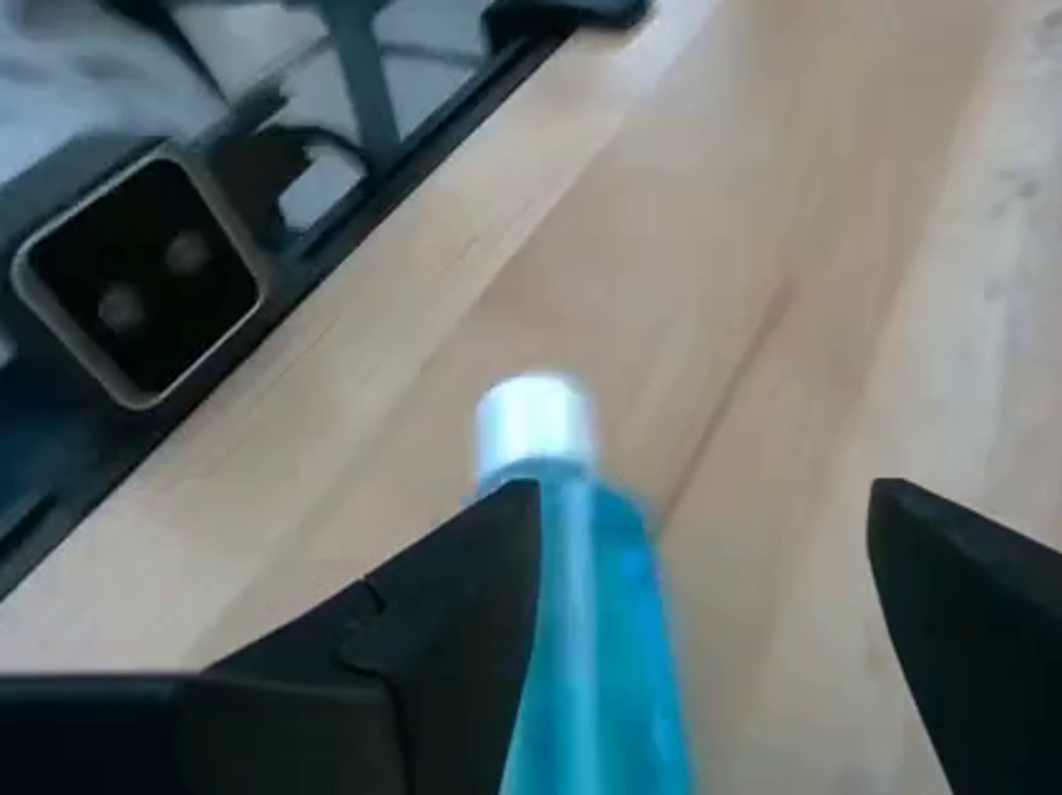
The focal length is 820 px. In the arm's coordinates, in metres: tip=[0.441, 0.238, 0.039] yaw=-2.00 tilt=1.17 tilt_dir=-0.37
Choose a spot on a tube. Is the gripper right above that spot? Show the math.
Tube: at (582, 645)
Going straight down, the gripper lands at: (719, 644)
Gap right in the image ≈ -0.020 m
Gap up in the image ≈ -0.007 m
Image right, in the arm's axes = (cos(yaw), sin(yaw)) = (cos(-2.00), sin(-2.00)) = (-0.416, -0.909)
Image up, in the arm's axes = (-sin(yaw), cos(yaw)) = (0.909, -0.416)
Move = gap right × image right + gap up × image up = -0.020 × (-0.416, -0.909) + (-0.007) × (0.909, -0.416) = (0.002, 0.021) m
Target = tip + move = (0.441, 0.238) + (0.002, 0.021) = (0.443, 0.259) m
Distance to move = √(0.002² + 0.021²) = 0.021 m
Lined up (within 0.02 m)? 0.021 ≥ 0.02, so no
